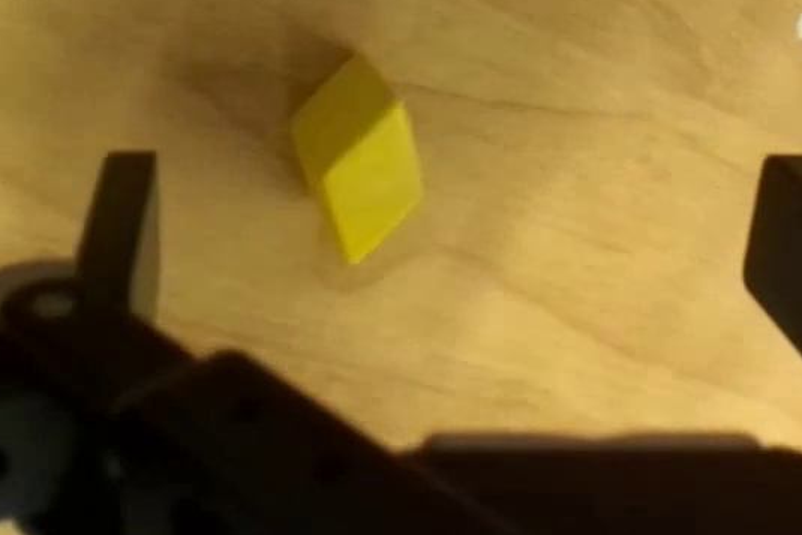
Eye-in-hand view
Operator: Estimate the flat-faced yellow block's real width, not how big it looks in the image.
Robot: roughly 2.2 centimetres
Operator: Please, the length of the flat-faced yellow block?
Robot: roughly 3.1 centimetres
